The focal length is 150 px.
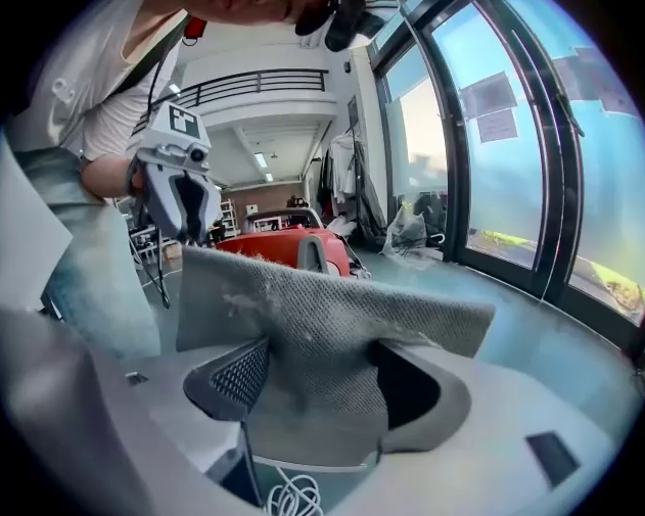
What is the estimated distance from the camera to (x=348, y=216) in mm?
2041

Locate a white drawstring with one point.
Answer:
(293, 498)

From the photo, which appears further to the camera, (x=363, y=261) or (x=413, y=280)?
(x=363, y=261)

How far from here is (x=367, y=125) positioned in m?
1.639

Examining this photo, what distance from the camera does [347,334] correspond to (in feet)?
0.259

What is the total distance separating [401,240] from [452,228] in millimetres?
468

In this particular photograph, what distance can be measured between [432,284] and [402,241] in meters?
0.600

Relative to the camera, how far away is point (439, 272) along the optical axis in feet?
3.320

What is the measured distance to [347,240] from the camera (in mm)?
2015

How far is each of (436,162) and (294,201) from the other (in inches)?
138.68

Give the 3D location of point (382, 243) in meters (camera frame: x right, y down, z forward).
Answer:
(0.629, -0.151, 1.552)

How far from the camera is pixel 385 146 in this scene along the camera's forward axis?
69.45 inches

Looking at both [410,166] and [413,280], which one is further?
[410,166]

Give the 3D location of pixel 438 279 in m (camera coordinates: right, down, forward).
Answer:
(0.793, 0.143, 0.913)

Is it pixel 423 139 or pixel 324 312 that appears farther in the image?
pixel 423 139

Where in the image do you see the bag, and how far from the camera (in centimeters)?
(333, 334), 7.9 centimeters

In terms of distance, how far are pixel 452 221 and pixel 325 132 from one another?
3536mm

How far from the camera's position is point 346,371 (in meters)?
0.082

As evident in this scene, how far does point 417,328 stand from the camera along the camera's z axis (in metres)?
0.087
